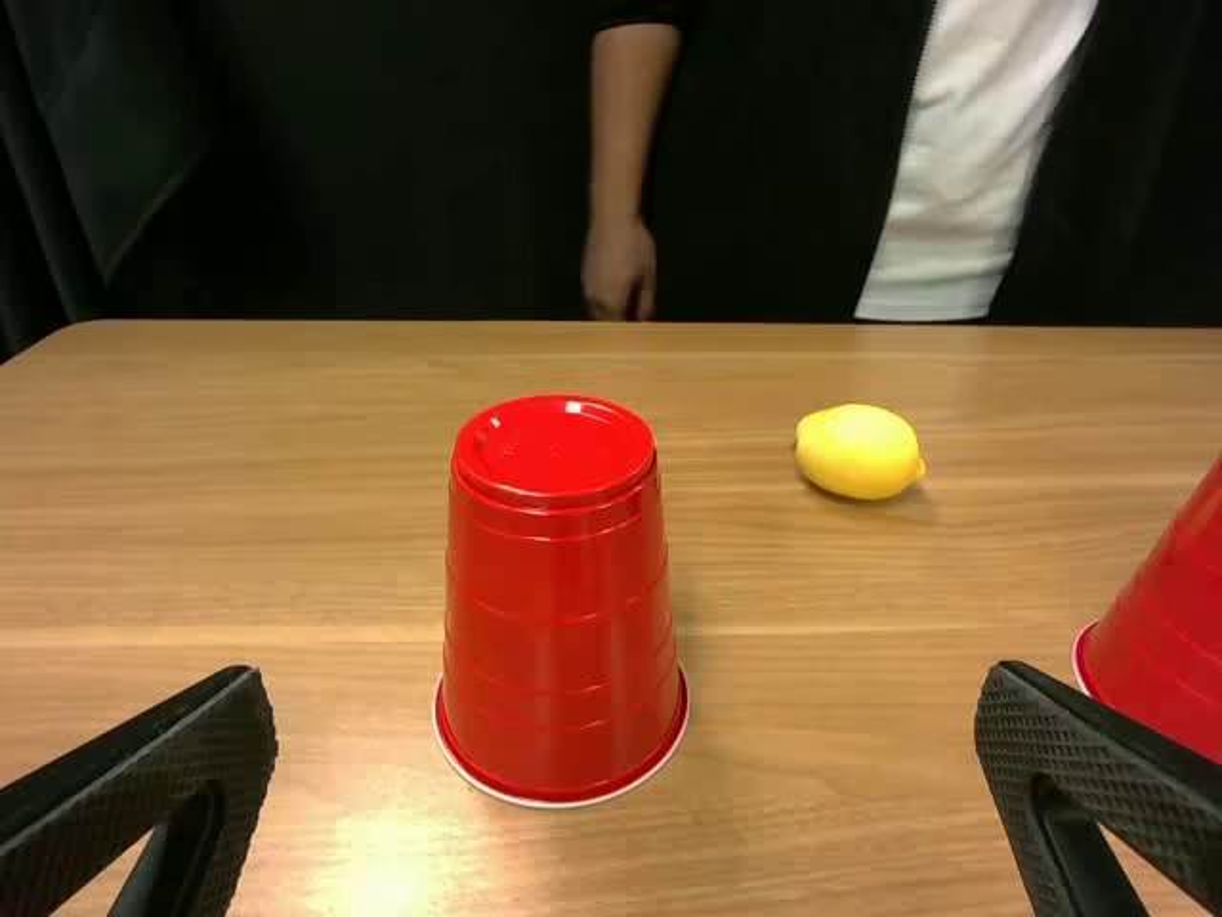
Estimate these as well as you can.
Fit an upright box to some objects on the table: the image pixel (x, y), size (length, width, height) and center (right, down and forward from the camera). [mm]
red plastic cup: [562, 684]; [70, 69, 114]; [-15, 51, 241] mm

